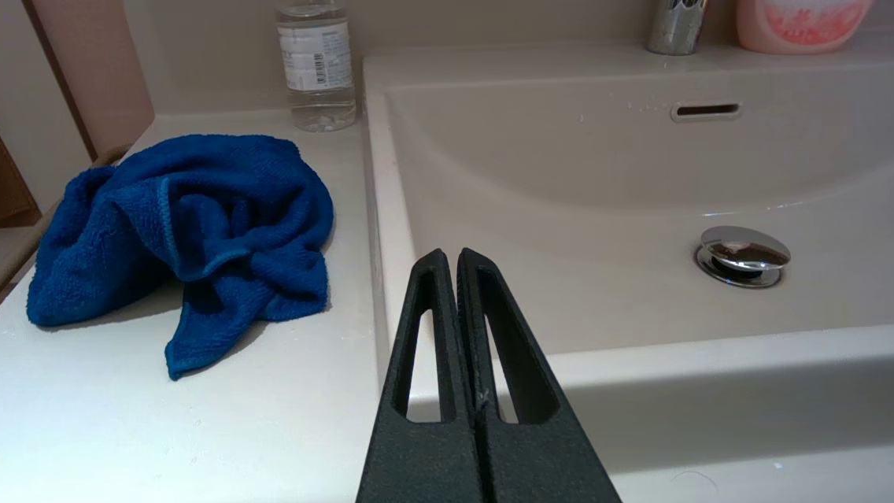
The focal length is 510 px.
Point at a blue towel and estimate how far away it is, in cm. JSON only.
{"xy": [186, 235], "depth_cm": 24.8}
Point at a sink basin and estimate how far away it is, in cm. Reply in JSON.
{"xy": [571, 197], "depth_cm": 47.8}
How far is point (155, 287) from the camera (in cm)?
27.7
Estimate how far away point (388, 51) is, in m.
0.513
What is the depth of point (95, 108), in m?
0.520
